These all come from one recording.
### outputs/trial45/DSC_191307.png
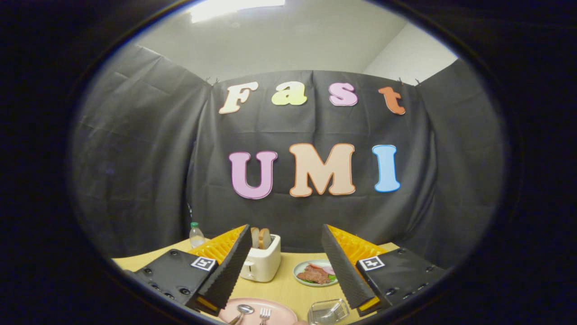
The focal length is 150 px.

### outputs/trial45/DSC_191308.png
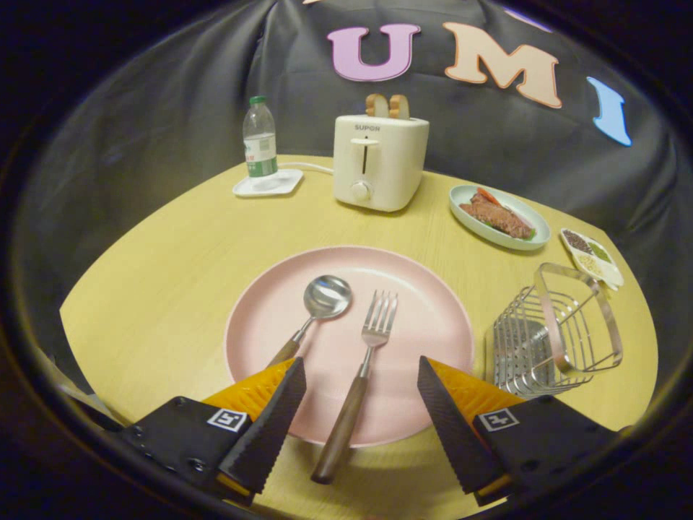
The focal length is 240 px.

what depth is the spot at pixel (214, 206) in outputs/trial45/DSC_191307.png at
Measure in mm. 831 millimeters
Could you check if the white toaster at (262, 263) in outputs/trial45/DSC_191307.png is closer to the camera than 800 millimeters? Yes
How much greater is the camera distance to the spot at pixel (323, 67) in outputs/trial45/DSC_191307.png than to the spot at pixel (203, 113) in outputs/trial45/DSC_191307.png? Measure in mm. 727 millimeters
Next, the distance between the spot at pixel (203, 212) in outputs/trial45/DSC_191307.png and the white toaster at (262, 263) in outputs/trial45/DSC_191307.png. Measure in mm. 685 millimeters
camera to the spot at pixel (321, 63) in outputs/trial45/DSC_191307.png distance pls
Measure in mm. 1727 millimeters
